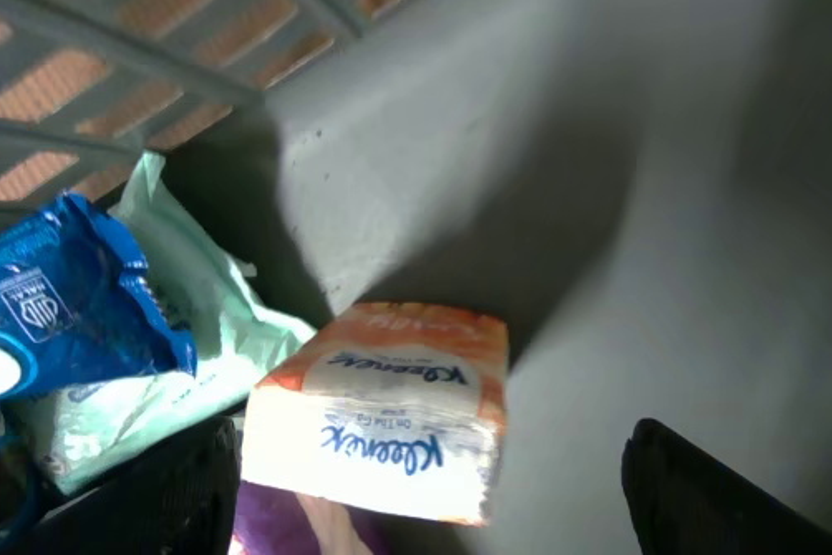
How far is the fingertip position from the pale green soft packet near [90, 424]? No need to be exact. Answer: 14 cm
